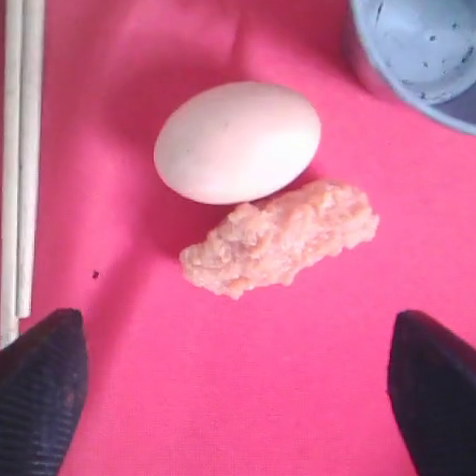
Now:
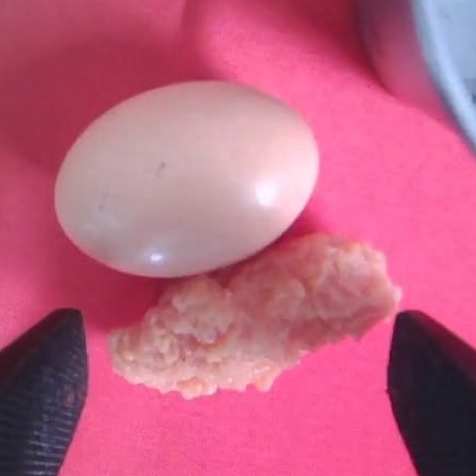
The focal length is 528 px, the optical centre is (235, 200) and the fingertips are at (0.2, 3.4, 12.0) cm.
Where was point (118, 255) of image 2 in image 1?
[194, 187]
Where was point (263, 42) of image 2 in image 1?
[285, 61]
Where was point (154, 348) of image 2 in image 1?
[214, 254]
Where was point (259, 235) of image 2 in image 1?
[285, 176]
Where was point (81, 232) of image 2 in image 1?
[170, 171]
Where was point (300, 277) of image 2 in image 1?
[310, 203]
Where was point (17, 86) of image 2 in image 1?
[125, 93]
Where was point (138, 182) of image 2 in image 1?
[210, 136]
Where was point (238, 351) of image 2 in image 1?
[271, 250]
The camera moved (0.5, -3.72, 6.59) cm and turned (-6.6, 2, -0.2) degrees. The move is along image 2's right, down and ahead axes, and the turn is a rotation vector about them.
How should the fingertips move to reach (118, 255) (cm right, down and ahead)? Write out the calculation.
Match in image 1: (194, 187)
Lens distortion: small
With the camera's turn undone = (194, 187) rotated by (6.6, -2, 0.2) degrees = (175, 125)
Parallax in y = 125 - 255 = -130 px
Pixels from centre = 125 - 200 = -75 px
Depth = (focal length * move down - pixels from centre * move ahead) / parallax = (528 * (-3.72) - (-75) * 6.59) / (-130) = (-1964.16 - (-494.25)) / (-130) = -1469.91 / (-130) = 11.3 cm
Right of the camera = (x - centre x) * depth / focal length = (118 - 235) * 11.3 / 528 = -2.5 cm
Down from the camera = (y - centre y) * depth / focal length = (255 - 200) * 11.3 / 528 = 1.2 cm
From the fingertips = (right, down, depth) - fingertips = (-2.5, 1.2, 11.3) - (0.2, 3.4, 12.0) = (-2.7, -2.2, -0.7) cm
Between the fingers? no
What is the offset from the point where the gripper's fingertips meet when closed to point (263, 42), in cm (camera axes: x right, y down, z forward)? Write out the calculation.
Match in image 1: (285, 61)
Lens distortion: small
With the camera's turn undone = (285, 61) rotated by (6.6, -2, 0.2) degrees = (269, -6)
Parallax in y = -6 - 42 = -48 px
Pixels from centre = -6 - 200 = -206 px
Depth = (focal length * move down - pixels from centre * move ahead) / parallax = (528 * (-3.72) - (-206) * 6.59) / (-48) = (-1964.16 - (-1357.54)) / (-48) = -606.62 / (-48) = 12.6 cm
Right of the camera = (x - centre x) * depth / focal length = (263 - 235) * 12.6 / 528 = 0.7 cm
Down from the camera = (y - centre y) * depth / focal length = (42 - 200) * 12.6 / 528 = -3.8 cm
From the fingertips = (right, down, depth) - fingertips = (0.7, -3.8, 12.6) - (0.2, 3.4, 12.0) = (0.5, -7.2, 0.6) cm
Between the fingers? no
